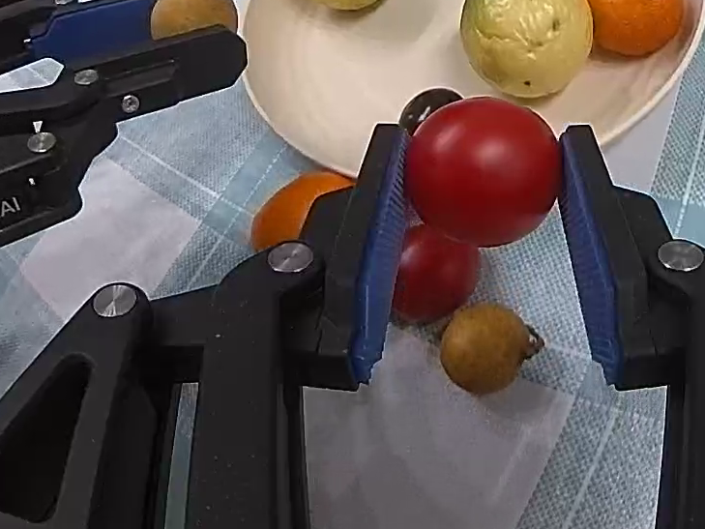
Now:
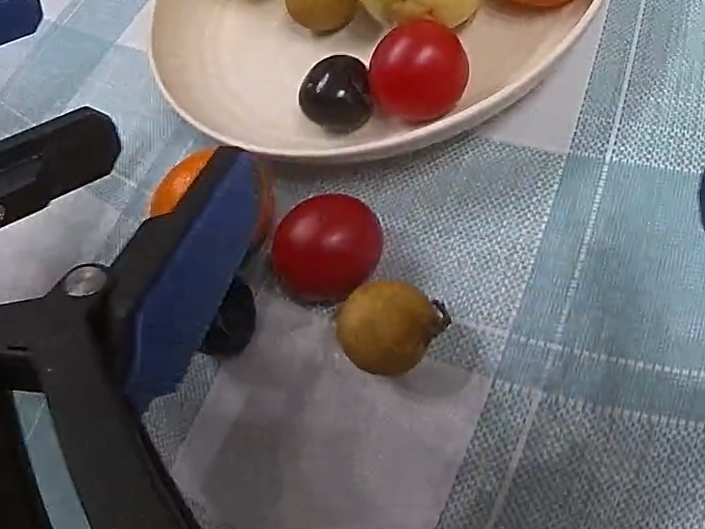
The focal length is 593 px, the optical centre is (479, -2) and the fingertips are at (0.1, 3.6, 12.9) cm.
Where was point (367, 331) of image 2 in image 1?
[472, 352]
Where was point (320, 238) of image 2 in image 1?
[425, 261]
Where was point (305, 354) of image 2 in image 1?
[399, 370]
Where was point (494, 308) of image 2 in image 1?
[579, 334]
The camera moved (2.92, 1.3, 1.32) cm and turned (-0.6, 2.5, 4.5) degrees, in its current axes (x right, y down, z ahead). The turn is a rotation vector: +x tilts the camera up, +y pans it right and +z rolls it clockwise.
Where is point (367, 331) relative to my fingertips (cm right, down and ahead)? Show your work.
Match in image 1: (472, 352)
Lens distortion: too large to triangulate
Depth ≈ 13.7 cm
Right of the camera ≈ -3.0 cm
Down from the camera ≈ 8.8 cm
Offset = (right, down, depth) - fingertips = (-3.0, 8.8, 13.7) - (0.1, 3.6, 12.9) = (-3.1, 5.2, 0.8) cm
Would the fingertips close on that exact spot? no
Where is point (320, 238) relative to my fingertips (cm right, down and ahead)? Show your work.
Match in image 1: (425, 261)
Lens distortion: too large to triangulate
Depth ≈ 15.7 cm
Right of the camera ≈ -4.6 cm
Down from the camera ≈ 6.9 cm
Offset = (right, down, depth) - fingertips = (-4.6, 6.9, 15.7) - (0.1, 3.6, 12.9) = (-4.7, 3.3, 2.8) cm
Would the fingertips close on that exact spot? no
